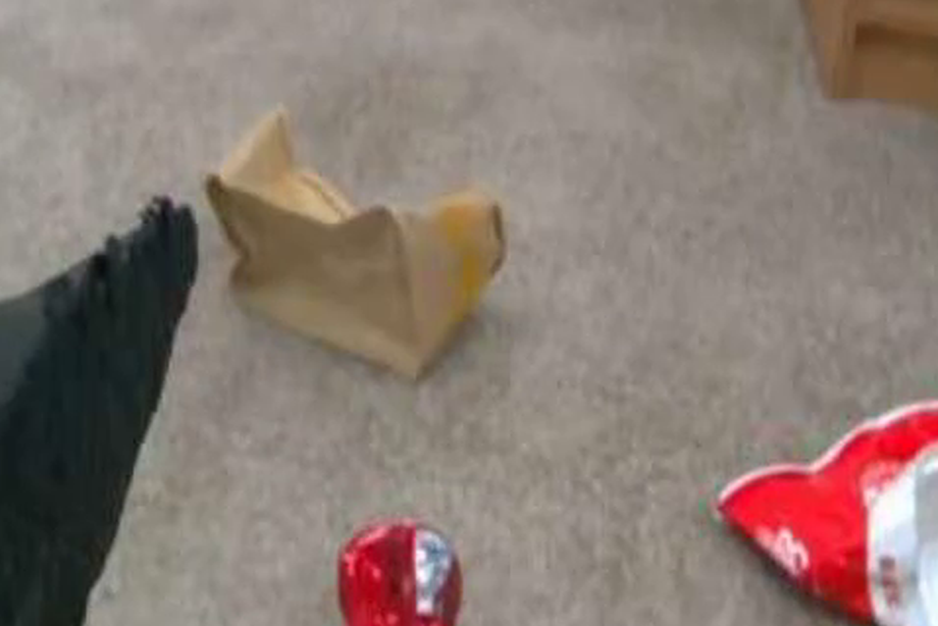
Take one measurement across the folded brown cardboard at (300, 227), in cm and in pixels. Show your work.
Real span: about 16.8 cm
Opposite edges: (204, 189), (479, 300)
Span in pixels = sqrt((479 - 204)^2 + (300 - 189)^2) = 297 px
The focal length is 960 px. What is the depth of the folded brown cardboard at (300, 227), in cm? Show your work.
Distance = focal length * real span / span in pixels = 960 * 16.8 / 297 = 54.3 cm
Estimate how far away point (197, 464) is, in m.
0.52
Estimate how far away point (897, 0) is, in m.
0.88
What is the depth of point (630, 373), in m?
0.60
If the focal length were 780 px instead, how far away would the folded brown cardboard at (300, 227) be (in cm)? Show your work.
Distance = focal length * real span / span in pixels = 780 * 16.8 / 297 = 44.1 cm
